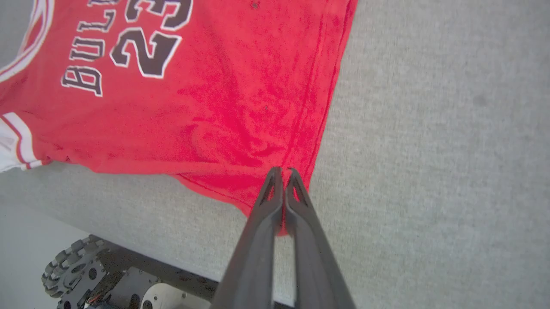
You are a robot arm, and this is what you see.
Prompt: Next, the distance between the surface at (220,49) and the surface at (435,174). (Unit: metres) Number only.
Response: 0.180

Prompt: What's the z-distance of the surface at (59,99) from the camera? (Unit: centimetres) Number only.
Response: 21.9

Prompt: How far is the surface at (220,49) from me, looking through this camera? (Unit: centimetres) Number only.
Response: 17.3

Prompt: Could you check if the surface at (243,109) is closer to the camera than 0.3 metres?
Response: Yes

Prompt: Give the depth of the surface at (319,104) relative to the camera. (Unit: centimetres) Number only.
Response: 14.9

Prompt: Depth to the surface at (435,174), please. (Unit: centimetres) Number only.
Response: 13.0

